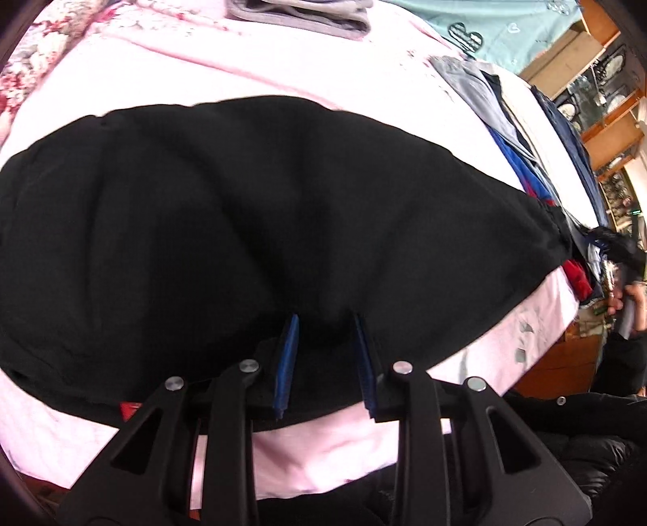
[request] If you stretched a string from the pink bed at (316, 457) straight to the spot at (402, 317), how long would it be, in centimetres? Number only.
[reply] 9.8
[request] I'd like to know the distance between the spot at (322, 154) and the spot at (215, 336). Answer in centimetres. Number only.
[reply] 12.3
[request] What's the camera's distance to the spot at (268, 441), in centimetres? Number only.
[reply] 9.6
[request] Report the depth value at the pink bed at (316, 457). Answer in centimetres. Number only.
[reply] 9.8
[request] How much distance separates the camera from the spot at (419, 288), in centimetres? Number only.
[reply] 15.8
